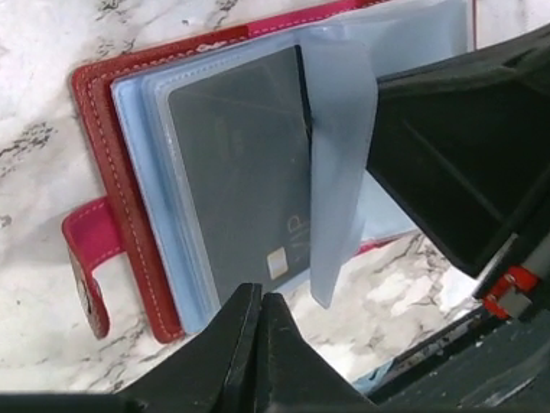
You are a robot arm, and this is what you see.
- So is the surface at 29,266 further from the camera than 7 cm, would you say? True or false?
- true
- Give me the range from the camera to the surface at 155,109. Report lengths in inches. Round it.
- It's 7 in away.
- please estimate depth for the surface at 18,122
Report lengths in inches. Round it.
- Its depth is about 6 in.
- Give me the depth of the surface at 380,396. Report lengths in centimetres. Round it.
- Approximately 31 cm.
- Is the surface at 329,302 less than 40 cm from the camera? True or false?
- true
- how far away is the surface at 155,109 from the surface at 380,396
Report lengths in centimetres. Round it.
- 22 cm or so.
